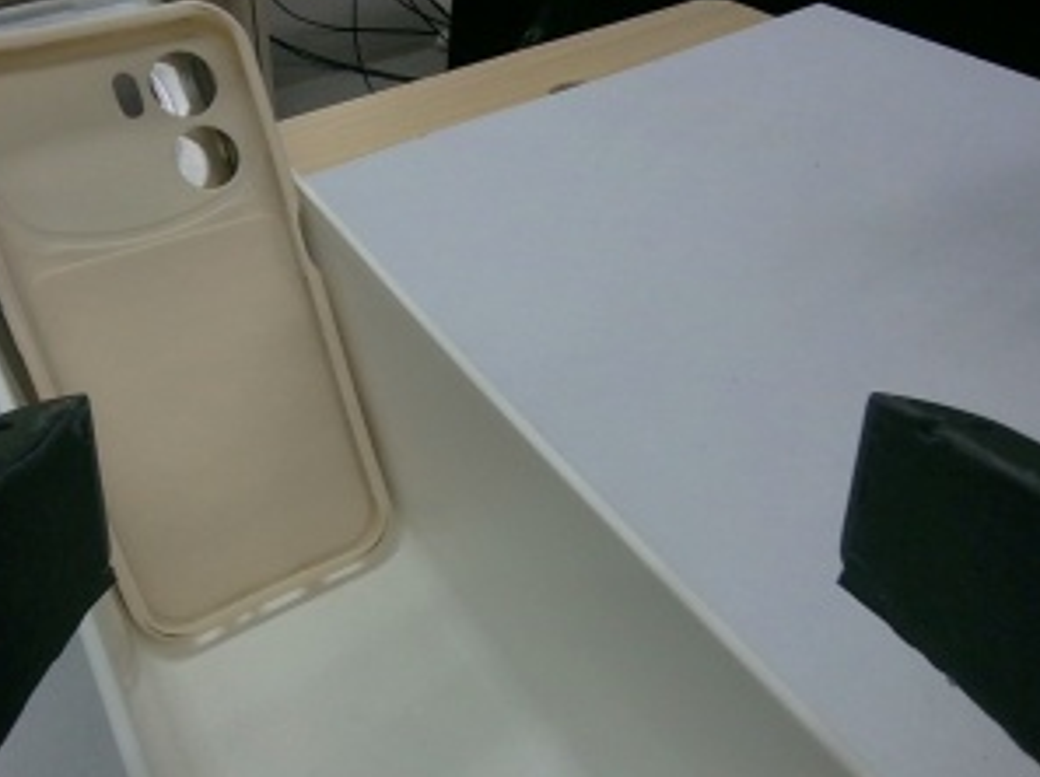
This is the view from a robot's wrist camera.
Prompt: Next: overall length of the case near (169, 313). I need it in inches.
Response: ~6.8 inches

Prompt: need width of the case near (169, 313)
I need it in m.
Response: ~0.083 meters

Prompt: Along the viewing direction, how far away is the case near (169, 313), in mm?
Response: ~215 millimeters

